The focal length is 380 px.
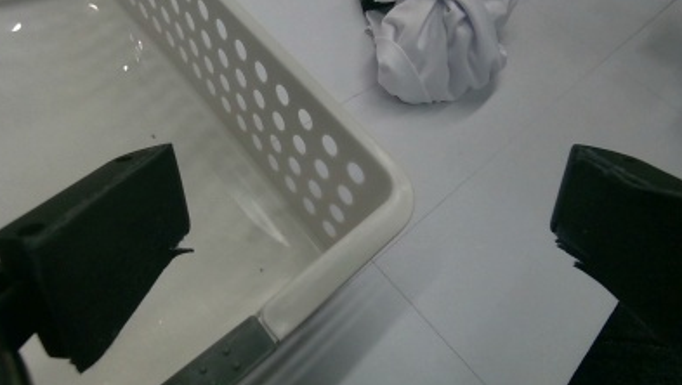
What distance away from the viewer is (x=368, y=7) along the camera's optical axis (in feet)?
0.980

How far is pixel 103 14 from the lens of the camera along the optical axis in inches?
9.89

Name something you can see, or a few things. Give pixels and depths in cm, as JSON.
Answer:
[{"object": "white table", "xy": [502, 271], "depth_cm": 21.1}, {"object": "white perforated basket", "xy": [356, 188], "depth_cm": 14.4}, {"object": "bunched white cloth", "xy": [443, 37], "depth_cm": 23.2}]

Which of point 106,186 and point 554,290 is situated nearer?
point 106,186

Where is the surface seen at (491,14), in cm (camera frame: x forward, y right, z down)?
(23.7, 9.6, -11.3)

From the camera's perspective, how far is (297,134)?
6.21 inches

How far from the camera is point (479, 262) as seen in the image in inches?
8.29

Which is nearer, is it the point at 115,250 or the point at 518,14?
the point at 115,250

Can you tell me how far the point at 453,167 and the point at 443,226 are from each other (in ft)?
0.147

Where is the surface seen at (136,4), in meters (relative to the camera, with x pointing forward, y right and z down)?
(0.233, -0.127, -0.117)

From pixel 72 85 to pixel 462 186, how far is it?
0.241 meters

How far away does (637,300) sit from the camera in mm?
69

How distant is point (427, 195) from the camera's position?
227 mm

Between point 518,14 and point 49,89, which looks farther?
point 518,14

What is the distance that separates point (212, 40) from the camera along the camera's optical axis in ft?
0.582

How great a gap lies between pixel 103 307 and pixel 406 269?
158 millimetres

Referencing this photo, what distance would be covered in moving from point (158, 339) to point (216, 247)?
4.7 cm

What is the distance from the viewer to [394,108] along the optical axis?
0.258m
